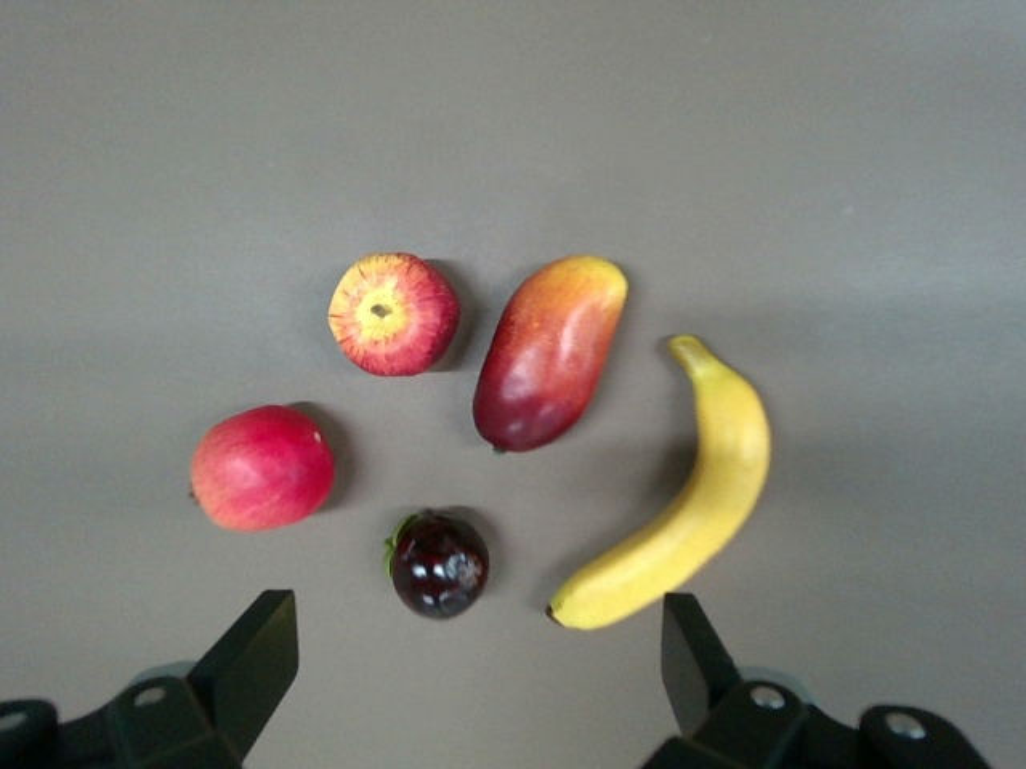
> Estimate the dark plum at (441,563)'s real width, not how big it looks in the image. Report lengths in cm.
6.1 centimeters
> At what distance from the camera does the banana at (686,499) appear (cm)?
35.8 centimeters
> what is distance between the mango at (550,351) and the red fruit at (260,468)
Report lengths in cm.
17.5 centimeters
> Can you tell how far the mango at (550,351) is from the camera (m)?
0.332 meters
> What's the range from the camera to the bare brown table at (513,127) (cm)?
37.5 centimeters
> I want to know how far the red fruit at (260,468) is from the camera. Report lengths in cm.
34.7 centimeters
